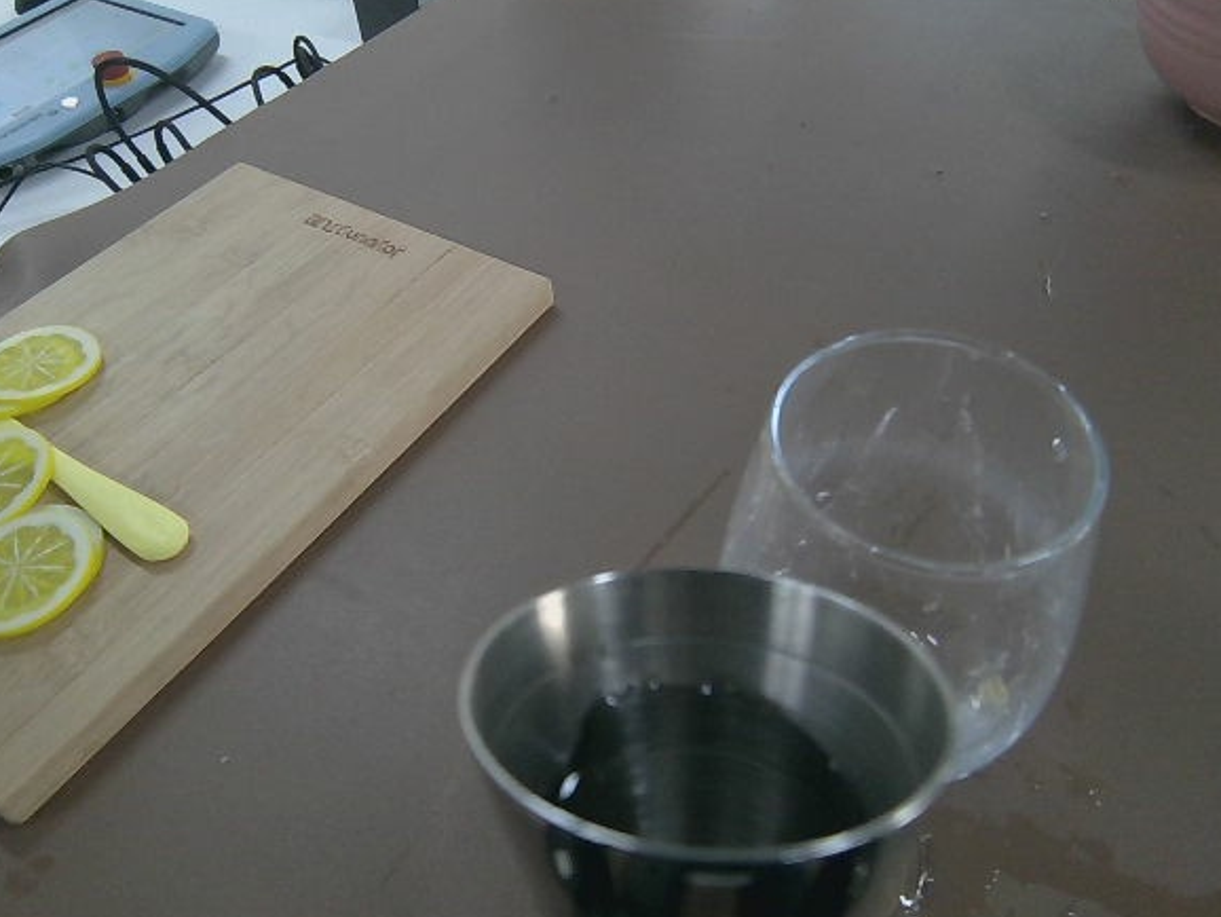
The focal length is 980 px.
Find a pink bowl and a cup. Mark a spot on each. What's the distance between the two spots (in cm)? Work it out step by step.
Pink bowl: pixel (1203, 34), depth ≈ 54.7 cm
Cup: pixel (926, 478), depth ≈ 22.8 cm
Difference across the image ≈ 35.2 cm
Depth difference = 54.7 − 22.8 = 31.9 cm
Total distance = √(difference across the image² + depth difference²) = √(35.2² + 31.9²) = 47.5 cm
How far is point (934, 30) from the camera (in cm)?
71.3
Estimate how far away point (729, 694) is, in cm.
21.2
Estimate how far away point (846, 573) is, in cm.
18.3
